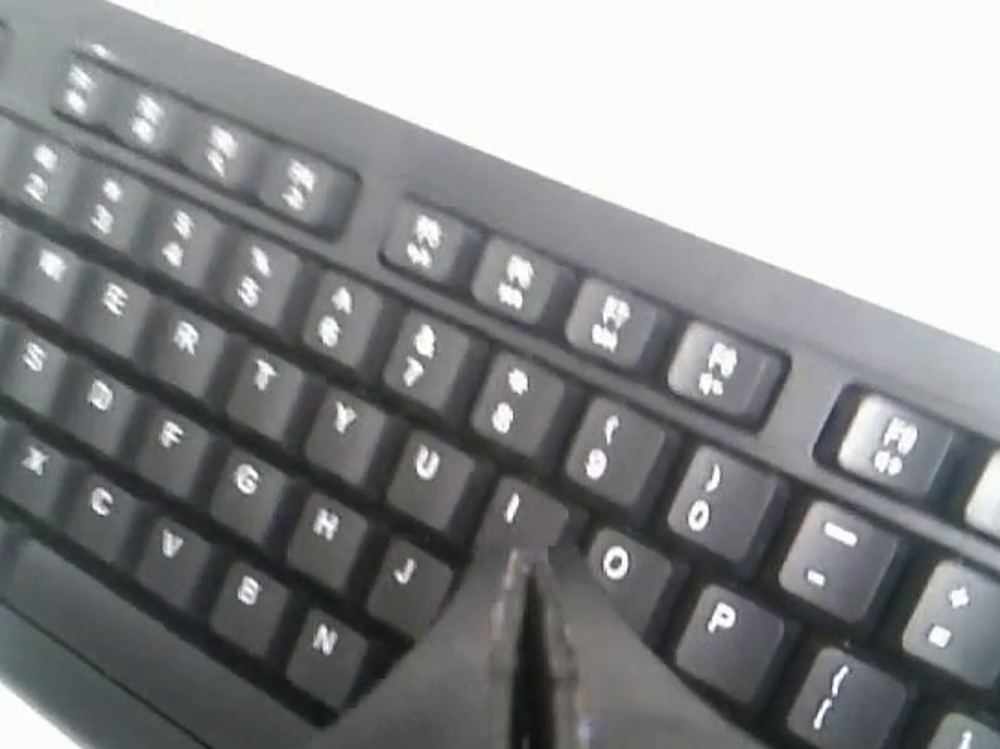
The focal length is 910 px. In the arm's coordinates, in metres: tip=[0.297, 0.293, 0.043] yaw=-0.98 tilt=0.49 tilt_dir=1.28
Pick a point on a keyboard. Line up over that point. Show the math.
Keyboard: at (279, 351)
Where the gripper would land: (591, 608)
Offset right in the image ≈ -0.064 m
Offset up in the image ≈ 0.044 m
Image right, in the arm's axes = (cos(yaw), sin(yaw)) = (cos(-0.98), sin(-0.98)) = (0.557, -0.830)
Image up, in the arm's axes = (-sin(yaw), cos(yaw)) = (0.830, 0.557)
Move = offset right × image right + offset up × image up = -0.064 × (0.557, -0.830) + 0.044 × (0.830, 0.557) = (0.001, 0.078) m
Goal = tip + move = (0.297, 0.293) + (0.001, 0.078) = (0.298, 0.371) m
Distance to move = √(0.001² + 0.078²) = 0.078 m
Lined up already (within 0.02 m)? 0.078 ≥ 0.02, so no
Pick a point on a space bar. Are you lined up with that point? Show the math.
Space bar: at (183, 683)
Where the gripper would land: (591, 608)
Offset right in the image ≈ -0.084 m
Offset up in the image ≈ -0.022 m
Image right, in the arm's axes = (cos(yaw), sin(yaw)) = (cos(-0.98), sin(-0.98)) = (0.557, -0.830)
Image up, in the arm's axes = (-sin(yaw), cos(yaw)) = (0.830, 0.557)
Move = offset right × image right + offset up × image up = -0.084 × (0.557, -0.830) + (-0.022) × (0.830, 0.557) = (-0.065, 0.057) m
Goal = tip + move = (0.297, 0.293) + (-0.065, 0.057) = (0.232, 0.350) m
Distance to move = √((-0.065)² + 0.057²) = 0.086 m
Lined up (within 0.02 m)? 0.086 ≥ 0.02, so no
